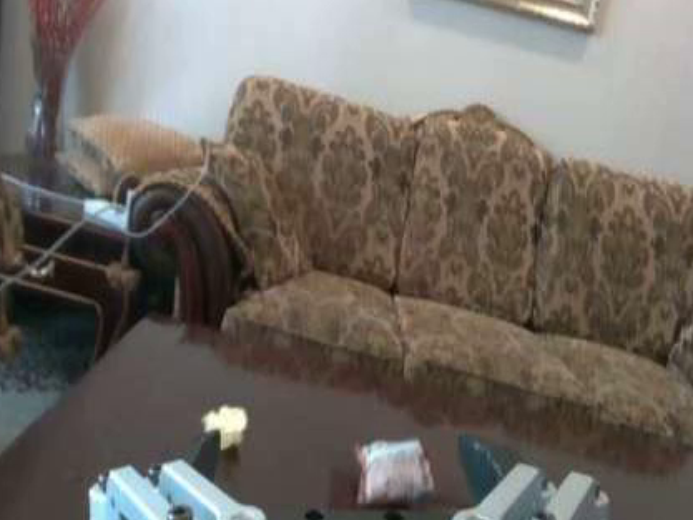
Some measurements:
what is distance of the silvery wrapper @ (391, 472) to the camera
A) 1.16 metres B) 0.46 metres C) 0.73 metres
C) 0.73 metres
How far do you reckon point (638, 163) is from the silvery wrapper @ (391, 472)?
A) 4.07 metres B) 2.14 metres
B) 2.14 metres
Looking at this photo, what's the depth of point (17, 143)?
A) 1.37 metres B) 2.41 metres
B) 2.41 metres
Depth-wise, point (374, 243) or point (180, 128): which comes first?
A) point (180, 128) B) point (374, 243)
B) point (374, 243)
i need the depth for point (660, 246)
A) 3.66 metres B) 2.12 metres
B) 2.12 metres
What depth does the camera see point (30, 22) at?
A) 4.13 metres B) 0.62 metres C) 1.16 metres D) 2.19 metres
D) 2.19 metres
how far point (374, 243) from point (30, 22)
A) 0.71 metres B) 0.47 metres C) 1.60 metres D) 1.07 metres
C) 1.60 metres
